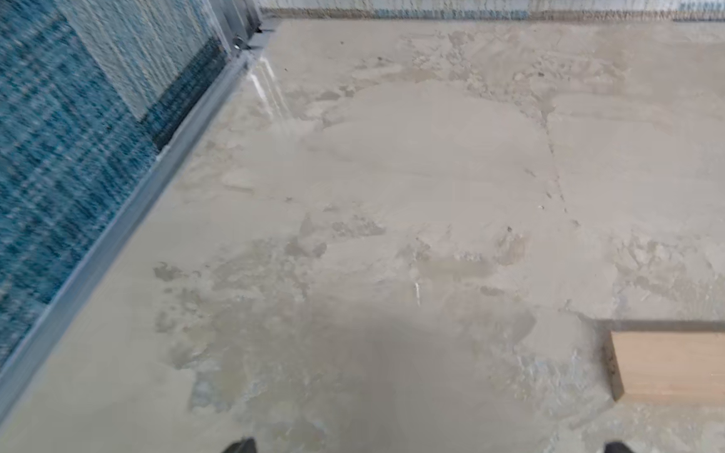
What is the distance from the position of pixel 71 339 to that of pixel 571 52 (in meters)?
0.379

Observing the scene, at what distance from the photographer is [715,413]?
164mm

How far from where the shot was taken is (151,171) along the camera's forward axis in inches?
15.54

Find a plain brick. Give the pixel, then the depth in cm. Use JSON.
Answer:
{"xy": [709, 369], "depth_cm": 16.0}

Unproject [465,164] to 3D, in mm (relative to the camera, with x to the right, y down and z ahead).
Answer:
(68, -39, 269)

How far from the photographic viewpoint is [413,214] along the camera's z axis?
0.255 meters

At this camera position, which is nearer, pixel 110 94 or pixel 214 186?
pixel 214 186

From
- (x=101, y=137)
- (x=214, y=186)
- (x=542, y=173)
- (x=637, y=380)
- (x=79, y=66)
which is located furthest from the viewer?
(x=101, y=137)

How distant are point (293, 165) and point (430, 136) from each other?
9.7 centimetres

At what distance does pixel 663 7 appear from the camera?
1.107 feet

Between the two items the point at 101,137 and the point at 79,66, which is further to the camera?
the point at 101,137

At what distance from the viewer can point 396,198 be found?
0.266 meters

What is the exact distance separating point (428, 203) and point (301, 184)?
0.286 ft

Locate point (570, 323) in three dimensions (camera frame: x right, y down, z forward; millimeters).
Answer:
(103, 44, 198)

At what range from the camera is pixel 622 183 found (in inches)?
9.27

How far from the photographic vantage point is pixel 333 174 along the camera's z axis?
0.288 m

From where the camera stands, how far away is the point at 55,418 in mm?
233

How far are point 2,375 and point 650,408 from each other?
0.372m
